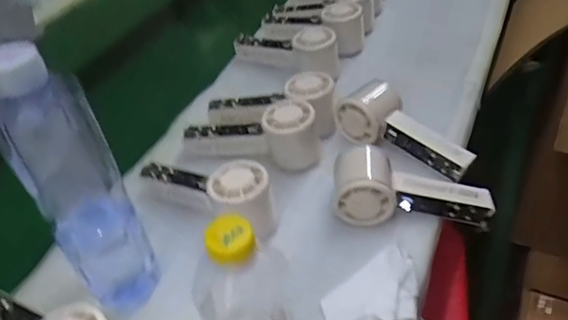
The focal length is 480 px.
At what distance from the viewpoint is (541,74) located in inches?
26.99

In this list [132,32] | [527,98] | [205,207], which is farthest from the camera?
[132,32]

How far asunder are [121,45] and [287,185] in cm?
137.9

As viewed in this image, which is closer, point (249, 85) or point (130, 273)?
point (130, 273)

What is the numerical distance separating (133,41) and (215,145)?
4.403 ft

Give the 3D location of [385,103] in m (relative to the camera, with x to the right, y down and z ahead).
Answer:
(0.111, -0.062, 0.531)

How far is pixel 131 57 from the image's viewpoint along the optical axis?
1.785 metres

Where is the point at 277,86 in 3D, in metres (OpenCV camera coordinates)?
(-0.009, -0.105, 0.691)

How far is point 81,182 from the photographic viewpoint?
38.6cm

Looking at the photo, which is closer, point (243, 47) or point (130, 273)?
point (130, 273)

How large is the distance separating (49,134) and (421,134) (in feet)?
1.148

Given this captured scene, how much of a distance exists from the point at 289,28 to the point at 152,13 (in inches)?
42.73

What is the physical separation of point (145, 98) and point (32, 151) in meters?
1.603

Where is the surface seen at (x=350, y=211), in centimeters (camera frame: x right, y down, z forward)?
(6.2, 4.8, 45.4)

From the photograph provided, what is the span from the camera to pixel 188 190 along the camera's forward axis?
0.471m

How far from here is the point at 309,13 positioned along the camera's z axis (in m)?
0.732

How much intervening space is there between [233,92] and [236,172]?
28.1cm

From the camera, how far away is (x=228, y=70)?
2.306 feet

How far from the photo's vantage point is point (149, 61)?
183.8cm

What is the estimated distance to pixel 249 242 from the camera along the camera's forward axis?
0.939ft

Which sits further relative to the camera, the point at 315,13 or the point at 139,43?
the point at 139,43

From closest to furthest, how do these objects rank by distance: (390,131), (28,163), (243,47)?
(28,163), (390,131), (243,47)

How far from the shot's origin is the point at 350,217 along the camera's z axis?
0.459 meters
